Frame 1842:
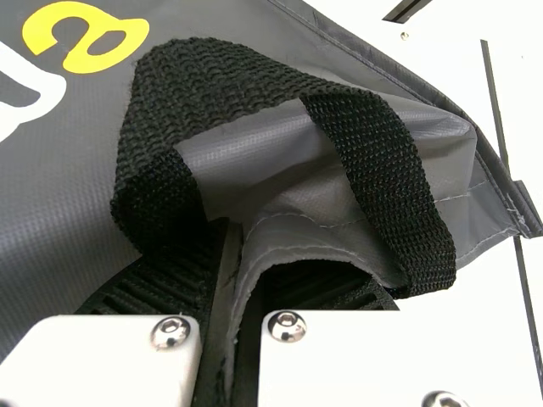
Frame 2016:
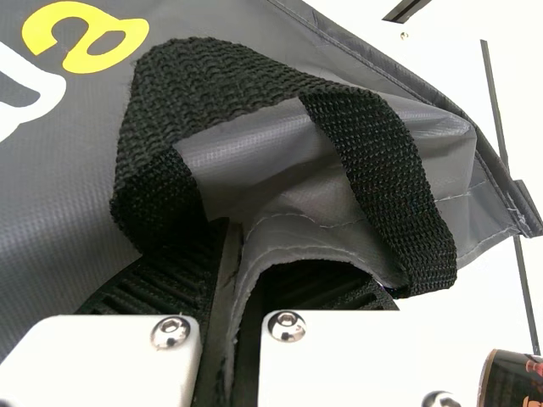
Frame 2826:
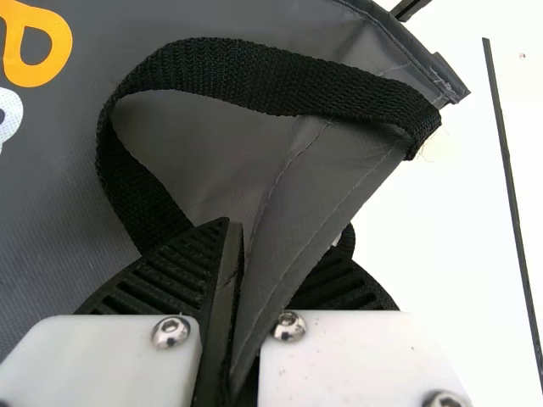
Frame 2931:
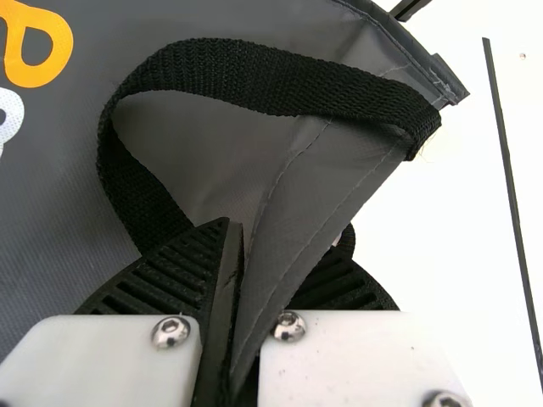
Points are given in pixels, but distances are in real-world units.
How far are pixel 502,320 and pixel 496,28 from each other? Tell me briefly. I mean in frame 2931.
Best guess: 45.0 cm.
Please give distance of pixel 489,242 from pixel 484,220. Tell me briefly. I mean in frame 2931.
It comes to 3.2 cm.
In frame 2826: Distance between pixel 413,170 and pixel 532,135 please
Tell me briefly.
About 26.7 cm.
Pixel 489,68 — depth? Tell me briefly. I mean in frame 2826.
That's 50.7 cm.
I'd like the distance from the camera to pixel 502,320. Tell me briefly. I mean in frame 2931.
45.5 cm from the camera.
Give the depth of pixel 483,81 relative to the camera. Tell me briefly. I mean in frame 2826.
Around 49.8 cm.
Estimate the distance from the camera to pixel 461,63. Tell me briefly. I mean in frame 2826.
Roughly 48.4 cm.
